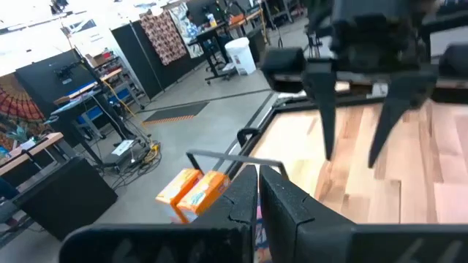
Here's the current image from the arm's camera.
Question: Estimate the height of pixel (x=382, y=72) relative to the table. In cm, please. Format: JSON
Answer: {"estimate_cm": 27}

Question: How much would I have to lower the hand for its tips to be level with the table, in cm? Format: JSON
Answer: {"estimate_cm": 30}

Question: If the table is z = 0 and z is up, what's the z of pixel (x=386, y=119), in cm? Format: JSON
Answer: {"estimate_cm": 25}

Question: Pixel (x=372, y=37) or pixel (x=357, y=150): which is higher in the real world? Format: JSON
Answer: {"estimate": "pixel (x=372, y=37)"}

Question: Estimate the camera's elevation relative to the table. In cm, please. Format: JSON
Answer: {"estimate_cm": 37}

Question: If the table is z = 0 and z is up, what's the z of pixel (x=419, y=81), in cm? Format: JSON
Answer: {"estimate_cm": 27}

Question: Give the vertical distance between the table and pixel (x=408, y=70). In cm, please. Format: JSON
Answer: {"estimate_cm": 27}

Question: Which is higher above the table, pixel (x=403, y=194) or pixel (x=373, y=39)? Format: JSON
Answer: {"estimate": "pixel (x=373, y=39)"}

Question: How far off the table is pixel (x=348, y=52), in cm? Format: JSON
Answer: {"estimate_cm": 29}

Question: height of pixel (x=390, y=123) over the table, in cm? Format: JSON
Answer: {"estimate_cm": 24}

